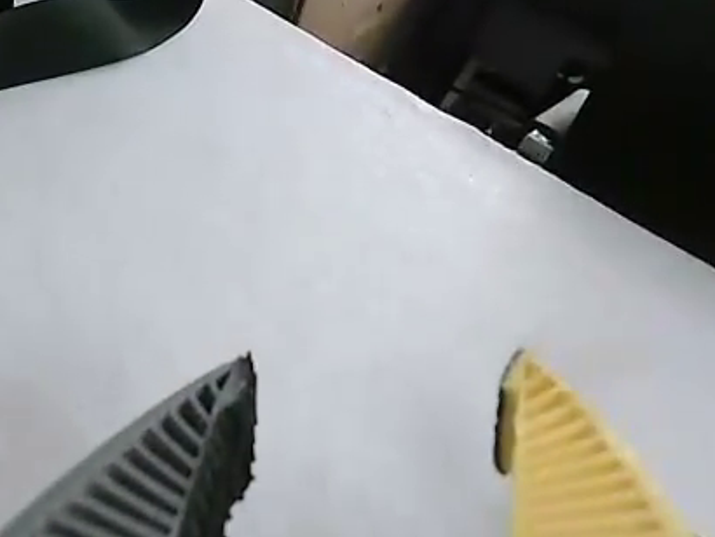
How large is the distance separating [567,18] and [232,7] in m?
1.001

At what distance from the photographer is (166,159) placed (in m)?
0.289

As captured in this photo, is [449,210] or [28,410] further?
[449,210]

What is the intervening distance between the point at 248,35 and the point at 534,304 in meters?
0.171

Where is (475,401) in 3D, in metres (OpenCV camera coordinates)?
(0.041, 0.046, 0.283)

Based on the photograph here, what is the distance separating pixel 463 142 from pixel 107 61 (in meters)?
0.163

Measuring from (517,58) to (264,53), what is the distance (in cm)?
103.8

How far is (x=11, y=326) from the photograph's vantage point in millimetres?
228

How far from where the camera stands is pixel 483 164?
1.190ft

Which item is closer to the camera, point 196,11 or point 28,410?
point 28,410

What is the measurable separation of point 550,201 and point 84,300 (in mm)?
216

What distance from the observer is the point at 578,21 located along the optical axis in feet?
4.057

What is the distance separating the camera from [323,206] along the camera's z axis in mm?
308

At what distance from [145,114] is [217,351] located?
0.344 feet

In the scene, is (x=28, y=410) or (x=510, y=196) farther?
(x=510, y=196)

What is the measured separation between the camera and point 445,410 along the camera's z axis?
0.906ft

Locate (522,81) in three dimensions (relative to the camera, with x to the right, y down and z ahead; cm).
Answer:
(27.5, -31.3, 132.1)

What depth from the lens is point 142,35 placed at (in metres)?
0.336

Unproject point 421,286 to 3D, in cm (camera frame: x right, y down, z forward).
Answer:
(2.4, 0.7, 30.5)

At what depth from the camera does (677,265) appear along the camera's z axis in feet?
1.236

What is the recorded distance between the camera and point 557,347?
0.314 metres
